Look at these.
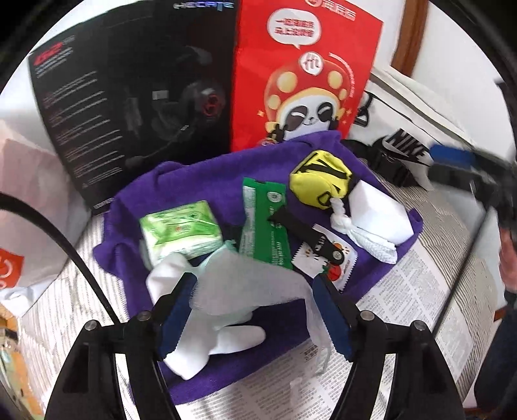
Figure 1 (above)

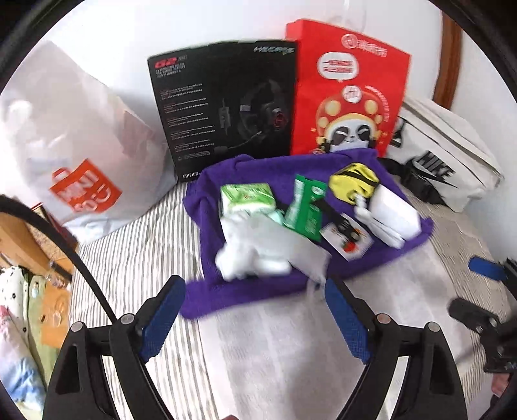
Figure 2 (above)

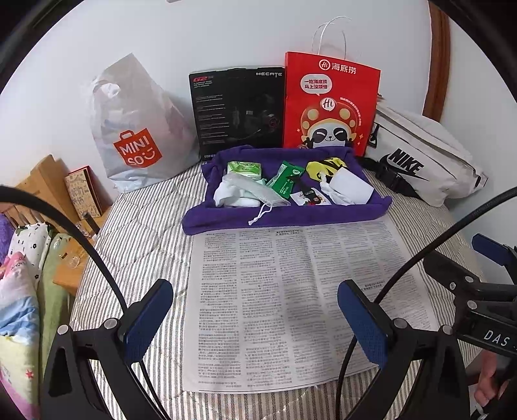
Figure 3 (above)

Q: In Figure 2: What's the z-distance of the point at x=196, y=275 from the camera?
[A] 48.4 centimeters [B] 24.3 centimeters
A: B
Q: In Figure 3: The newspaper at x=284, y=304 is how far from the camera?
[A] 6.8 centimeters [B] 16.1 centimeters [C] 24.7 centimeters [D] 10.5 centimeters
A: C
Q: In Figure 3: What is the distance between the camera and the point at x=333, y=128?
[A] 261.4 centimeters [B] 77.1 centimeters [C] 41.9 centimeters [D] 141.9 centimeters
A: C
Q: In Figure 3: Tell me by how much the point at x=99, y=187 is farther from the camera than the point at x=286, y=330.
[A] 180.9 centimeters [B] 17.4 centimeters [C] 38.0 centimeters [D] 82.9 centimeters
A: C
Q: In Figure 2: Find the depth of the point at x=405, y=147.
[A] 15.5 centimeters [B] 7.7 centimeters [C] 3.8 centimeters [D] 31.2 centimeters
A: D
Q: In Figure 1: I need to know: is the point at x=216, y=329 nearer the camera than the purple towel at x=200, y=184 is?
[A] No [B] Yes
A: B
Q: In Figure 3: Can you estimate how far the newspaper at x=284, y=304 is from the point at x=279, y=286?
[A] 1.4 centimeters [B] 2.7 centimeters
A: B
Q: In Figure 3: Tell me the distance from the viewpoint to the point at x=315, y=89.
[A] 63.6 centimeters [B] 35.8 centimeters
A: B
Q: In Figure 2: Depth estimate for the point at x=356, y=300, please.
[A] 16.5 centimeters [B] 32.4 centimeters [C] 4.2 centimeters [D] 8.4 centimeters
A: D
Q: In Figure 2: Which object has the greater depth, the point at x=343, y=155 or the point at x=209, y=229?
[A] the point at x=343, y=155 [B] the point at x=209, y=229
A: A
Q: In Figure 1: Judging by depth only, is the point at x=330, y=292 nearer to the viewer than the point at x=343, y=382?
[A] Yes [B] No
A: A
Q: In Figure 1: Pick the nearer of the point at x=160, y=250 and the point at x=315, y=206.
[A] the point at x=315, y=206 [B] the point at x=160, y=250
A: B
